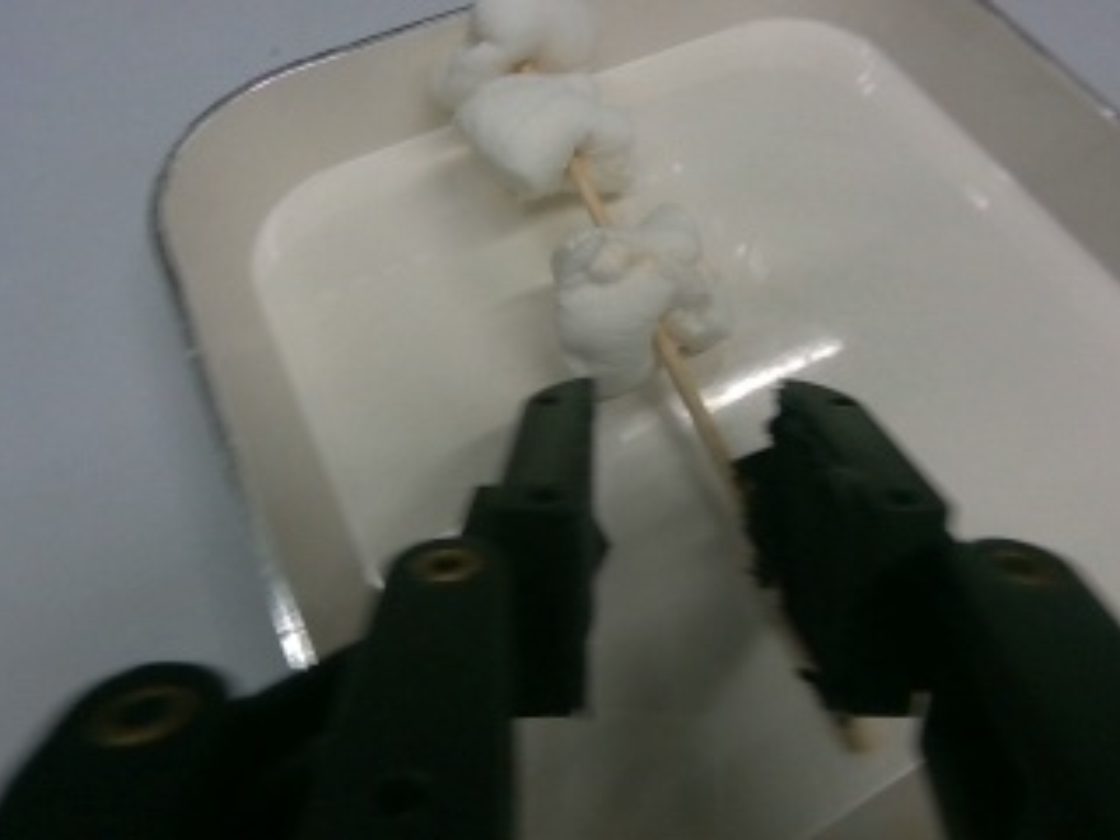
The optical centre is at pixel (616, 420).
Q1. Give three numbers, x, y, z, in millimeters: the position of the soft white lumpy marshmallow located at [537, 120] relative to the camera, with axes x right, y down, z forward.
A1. (-13, -48, 121)

